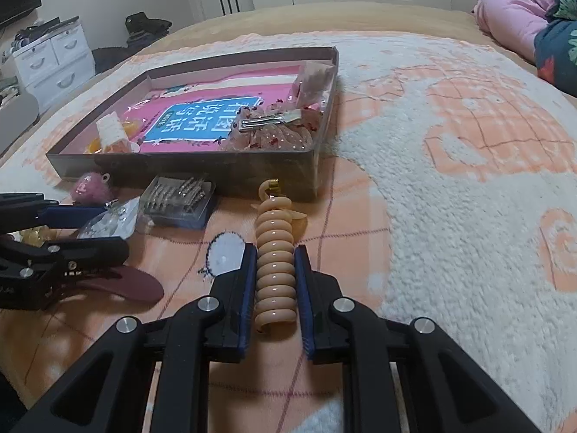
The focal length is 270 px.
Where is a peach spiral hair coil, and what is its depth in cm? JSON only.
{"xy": [276, 295], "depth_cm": 10.3}
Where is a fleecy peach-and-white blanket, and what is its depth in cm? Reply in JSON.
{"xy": [472, 206], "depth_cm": 13.1}
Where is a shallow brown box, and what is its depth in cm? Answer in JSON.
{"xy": [237, 173], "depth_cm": 16.3}
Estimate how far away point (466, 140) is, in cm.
17.9
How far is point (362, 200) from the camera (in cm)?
15.5
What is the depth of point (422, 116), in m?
0.21
